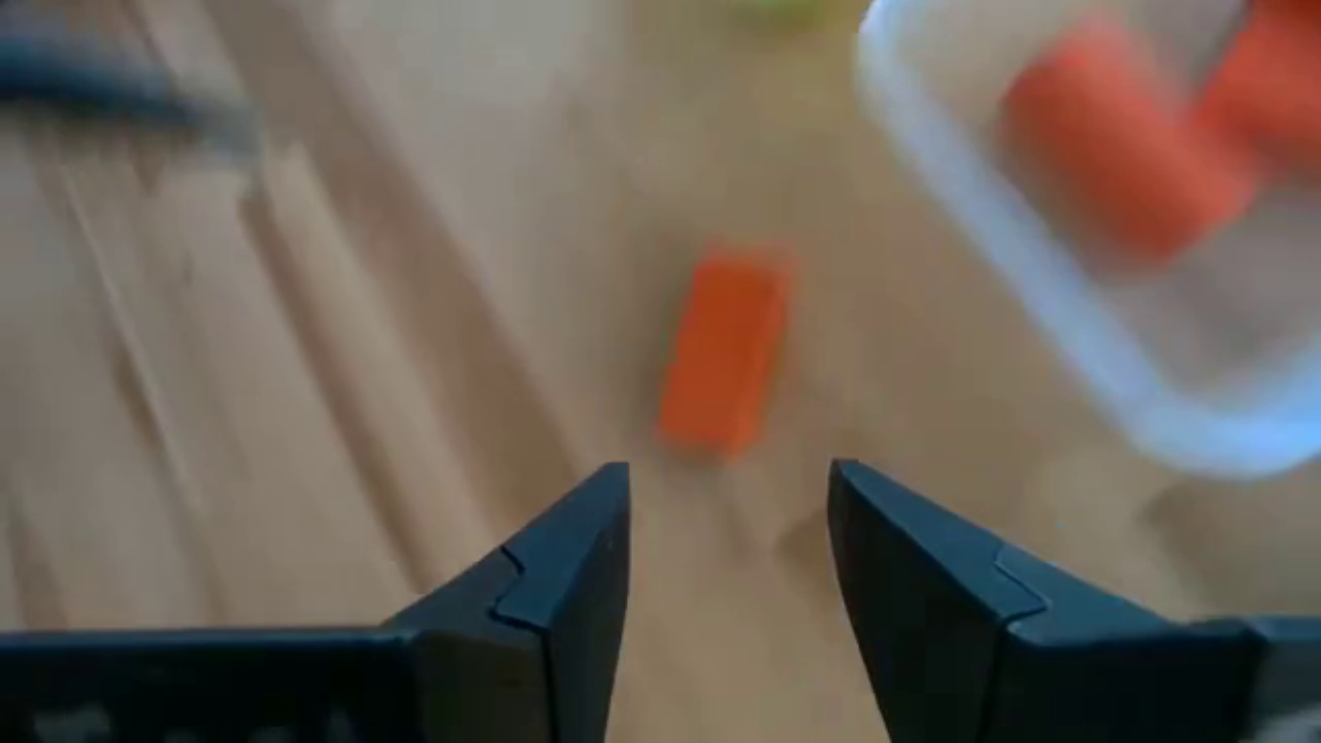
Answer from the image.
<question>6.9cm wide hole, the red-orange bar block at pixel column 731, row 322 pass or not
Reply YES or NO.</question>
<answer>YES.</answer>
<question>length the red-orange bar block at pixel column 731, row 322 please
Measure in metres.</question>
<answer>0.062m.</answer>
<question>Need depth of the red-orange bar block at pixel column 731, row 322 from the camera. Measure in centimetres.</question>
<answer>21.0cm.</answer>
